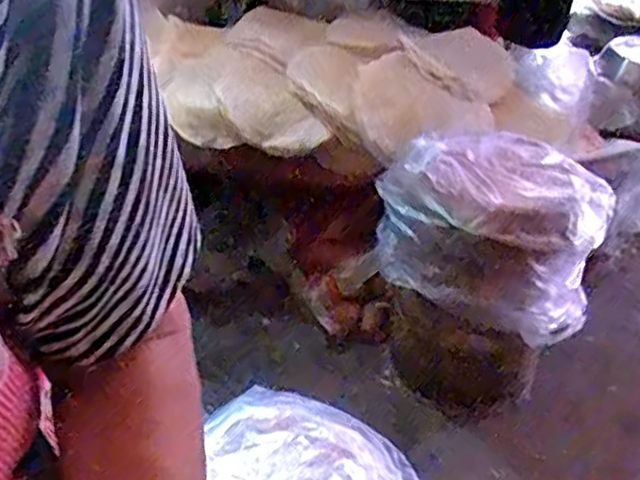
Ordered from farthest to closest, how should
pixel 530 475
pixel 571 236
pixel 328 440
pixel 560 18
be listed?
pixel 560 18, pixel 530 475, pixel 571 236, pixel 328 440

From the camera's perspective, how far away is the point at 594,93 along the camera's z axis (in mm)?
1911

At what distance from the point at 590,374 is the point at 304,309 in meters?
0.766

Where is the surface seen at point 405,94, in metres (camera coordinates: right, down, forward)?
(0.208, -0.354, 1.648)

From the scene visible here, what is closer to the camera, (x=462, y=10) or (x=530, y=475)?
(x=530, y=475)

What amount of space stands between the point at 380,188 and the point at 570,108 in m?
0.946

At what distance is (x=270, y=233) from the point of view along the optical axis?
1.743 meters

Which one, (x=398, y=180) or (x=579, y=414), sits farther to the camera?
(x=579, y=414)

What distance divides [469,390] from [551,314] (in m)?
0.273

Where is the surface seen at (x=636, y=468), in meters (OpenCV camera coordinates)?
(0.723, 0.521, 1.516)

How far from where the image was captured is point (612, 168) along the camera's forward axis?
185.0 cm

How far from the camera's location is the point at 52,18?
0.204 m

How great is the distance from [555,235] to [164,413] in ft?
3.499

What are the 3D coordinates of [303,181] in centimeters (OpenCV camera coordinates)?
(-3.9, -14.4, 168.4)

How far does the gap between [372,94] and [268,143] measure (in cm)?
28.4

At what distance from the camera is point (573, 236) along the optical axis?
124.3 cm

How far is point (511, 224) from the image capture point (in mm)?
1246

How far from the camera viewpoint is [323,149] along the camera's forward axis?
1.633m

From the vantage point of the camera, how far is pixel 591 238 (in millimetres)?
1293

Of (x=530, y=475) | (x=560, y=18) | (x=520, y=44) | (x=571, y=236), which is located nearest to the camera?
(x=571, y=236)

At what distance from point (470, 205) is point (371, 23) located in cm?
81.9

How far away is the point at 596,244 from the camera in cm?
131.6

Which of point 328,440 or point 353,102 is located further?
point 353,102
